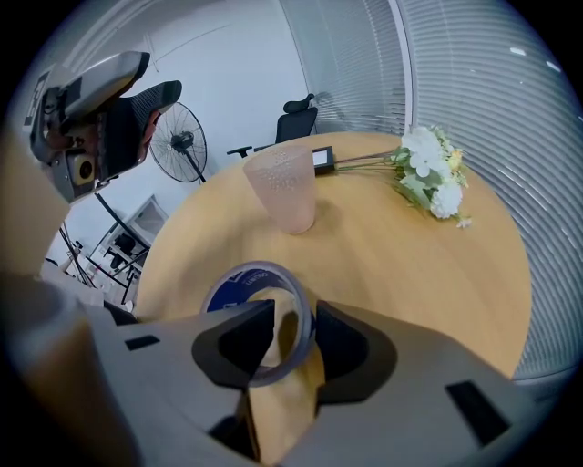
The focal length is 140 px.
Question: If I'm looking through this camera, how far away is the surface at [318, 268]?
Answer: 14.7 centimeters

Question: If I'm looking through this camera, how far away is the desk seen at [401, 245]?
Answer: 13.7 centimeters

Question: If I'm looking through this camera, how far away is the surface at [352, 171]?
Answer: 27.6 centimeters

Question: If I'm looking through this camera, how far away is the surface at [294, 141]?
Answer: 62.4 centimeters

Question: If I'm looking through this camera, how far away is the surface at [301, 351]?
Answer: 7.2 centimeters

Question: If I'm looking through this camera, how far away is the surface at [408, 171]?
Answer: 16.5 centimeters

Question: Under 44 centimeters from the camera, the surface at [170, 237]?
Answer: yes

